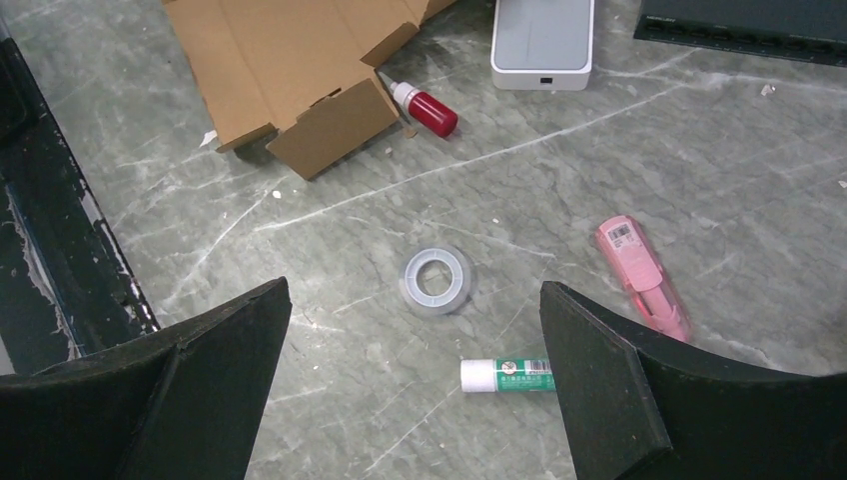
**Question:** If the gripper were to line up with the thin cardboard at column 287, row 55, would it shift left or right?
**Answer:** Left.

**Question:** Determine if the end effector, advanced 0.13 m along its pointing direction, would still be short of the thin cardboard at column 287, row 55. Write 1 for yes and 0 for no.
**Answer:** 1

**Question:** How far is the small red bottle at column 427, row 110 from the end effector fingertips?
**Answer:** 0.197 m.

